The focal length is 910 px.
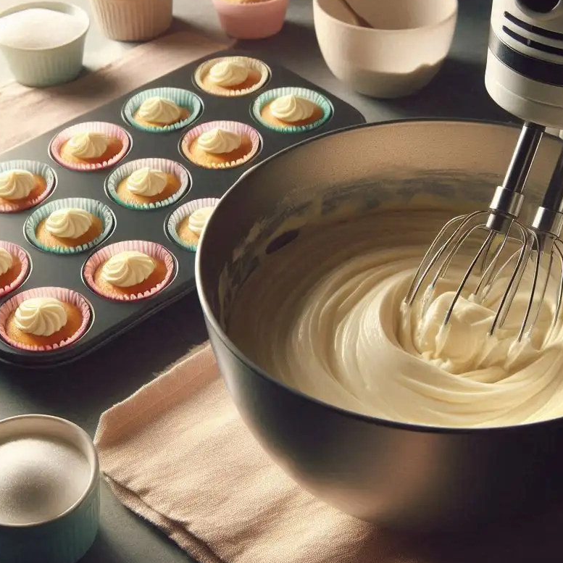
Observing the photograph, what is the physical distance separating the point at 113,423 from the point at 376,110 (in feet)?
1.78

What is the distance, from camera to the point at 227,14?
3.86ft

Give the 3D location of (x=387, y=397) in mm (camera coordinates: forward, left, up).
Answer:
(606, -71, -77)

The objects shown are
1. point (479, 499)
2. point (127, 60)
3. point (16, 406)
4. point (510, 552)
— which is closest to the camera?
point (479, 499)

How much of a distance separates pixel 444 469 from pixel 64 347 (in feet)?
1.31

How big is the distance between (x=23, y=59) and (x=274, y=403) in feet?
2.42

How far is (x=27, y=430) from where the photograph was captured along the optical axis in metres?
0.66

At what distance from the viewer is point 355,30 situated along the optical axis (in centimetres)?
101

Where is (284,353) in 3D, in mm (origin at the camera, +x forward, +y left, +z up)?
(667, -2, -53)

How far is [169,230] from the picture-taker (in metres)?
0.92

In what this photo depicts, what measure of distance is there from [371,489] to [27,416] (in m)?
0.27

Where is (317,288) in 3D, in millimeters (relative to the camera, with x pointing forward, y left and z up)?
(726, -28, -6)

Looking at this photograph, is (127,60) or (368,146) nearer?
(368,146)

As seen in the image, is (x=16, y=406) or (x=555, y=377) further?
(x=16, y=406)

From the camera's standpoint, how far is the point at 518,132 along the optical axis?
69cm

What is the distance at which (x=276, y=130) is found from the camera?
41.1 inches

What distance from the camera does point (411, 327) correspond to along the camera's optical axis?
0.68 meters

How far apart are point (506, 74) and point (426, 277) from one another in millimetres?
235

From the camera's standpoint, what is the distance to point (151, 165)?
1005mm

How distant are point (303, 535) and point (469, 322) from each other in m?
0.19

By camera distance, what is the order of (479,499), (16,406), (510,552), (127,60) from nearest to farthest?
(479,499)
(510,552)
(16,406)
(127,60)

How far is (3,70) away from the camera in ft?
3.79

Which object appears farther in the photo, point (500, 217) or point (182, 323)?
point (182, 323)
